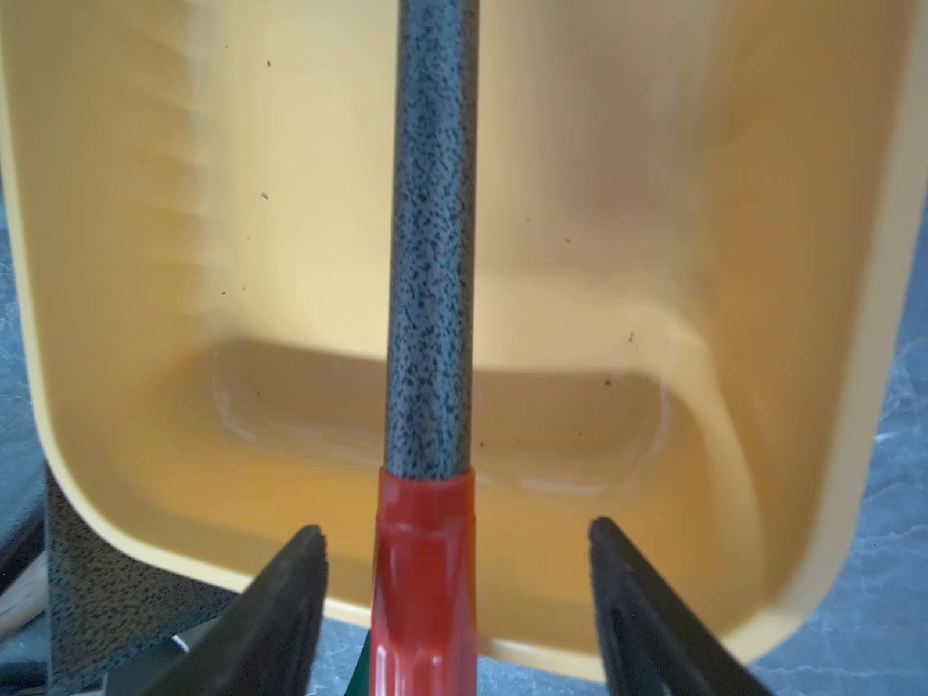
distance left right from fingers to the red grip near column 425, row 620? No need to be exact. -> left: 6 millimeters
